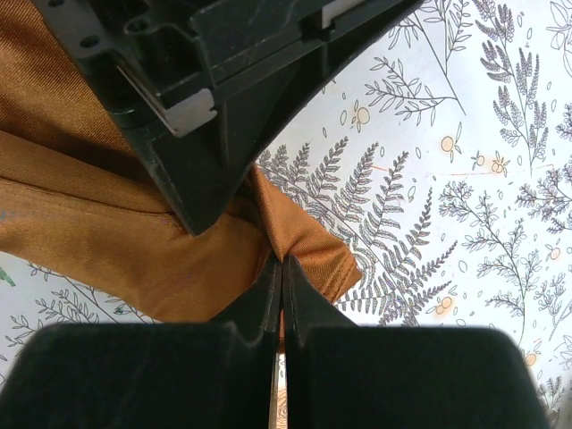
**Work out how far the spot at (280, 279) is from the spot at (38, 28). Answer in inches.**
Best guess: 5.0 in.

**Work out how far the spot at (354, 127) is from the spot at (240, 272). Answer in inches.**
Best guess: 3.6 in.

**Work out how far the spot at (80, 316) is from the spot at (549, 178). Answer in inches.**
Best guess: 11.2 in.

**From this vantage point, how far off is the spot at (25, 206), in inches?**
About 5.4 in from the camera.

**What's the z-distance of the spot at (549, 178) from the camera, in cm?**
Roughly 22.6 cm from the viewpoint.

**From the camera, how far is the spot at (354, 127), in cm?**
Close to 17.7 cm.

